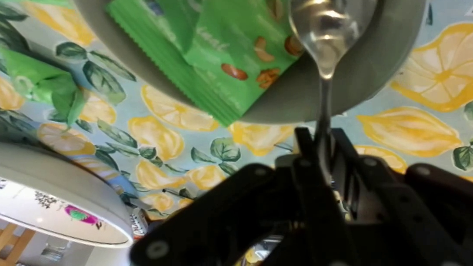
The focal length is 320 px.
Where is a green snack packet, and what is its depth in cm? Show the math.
Location: (45, 84)
Edges: (23, 96), (45, 63)
Size in pixels = √((45 − 23)² + (96 − 63)²) = 40 px
Actual size ≈ 3.7 cm
Depth = focal length × actual size / size in pixels = 320 × 3.7 / 40 = 29.6 cm
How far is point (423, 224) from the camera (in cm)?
8.5
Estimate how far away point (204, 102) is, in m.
0.180
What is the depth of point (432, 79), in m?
0.215
